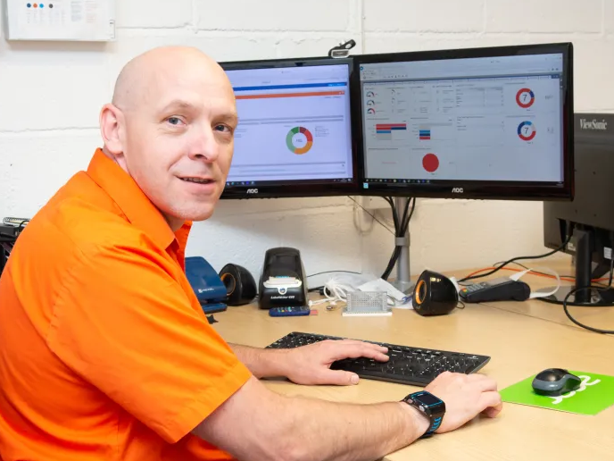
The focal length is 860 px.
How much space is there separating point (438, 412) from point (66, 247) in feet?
1.99

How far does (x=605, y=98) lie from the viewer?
303 centimetres

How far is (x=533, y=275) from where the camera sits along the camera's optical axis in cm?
250

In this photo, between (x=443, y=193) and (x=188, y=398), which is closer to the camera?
(x=188, y=398)

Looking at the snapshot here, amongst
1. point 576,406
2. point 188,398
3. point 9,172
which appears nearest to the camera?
point 188,398

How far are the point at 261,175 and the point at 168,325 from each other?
1156 mm

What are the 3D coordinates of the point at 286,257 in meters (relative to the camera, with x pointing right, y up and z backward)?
(-0.05, -0.07, -2.23)

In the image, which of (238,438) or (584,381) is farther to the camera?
(584,381)

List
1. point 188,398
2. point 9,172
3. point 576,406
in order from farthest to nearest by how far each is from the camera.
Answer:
point 9,172, point 576,406, point 188,398

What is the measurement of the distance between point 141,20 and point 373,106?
2.07 ft

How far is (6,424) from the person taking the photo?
126 centimetres

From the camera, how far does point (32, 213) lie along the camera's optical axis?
2139mm

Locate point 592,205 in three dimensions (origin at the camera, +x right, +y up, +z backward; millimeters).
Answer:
(732, 63, -2221)

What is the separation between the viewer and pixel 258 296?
7.35 feet

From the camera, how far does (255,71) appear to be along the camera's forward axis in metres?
2.21

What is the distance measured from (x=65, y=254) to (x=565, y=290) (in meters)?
1.49

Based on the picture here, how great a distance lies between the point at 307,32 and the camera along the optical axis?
8.02ft

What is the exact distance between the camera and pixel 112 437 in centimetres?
121

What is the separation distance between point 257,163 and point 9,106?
0.62 meters

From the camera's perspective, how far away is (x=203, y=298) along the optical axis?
2153 millimetres

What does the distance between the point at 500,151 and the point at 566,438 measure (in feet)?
2.97

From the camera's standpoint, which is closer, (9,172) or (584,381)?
(584,381)

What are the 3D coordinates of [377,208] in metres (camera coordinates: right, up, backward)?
(0.21, 0.06, -2.55)
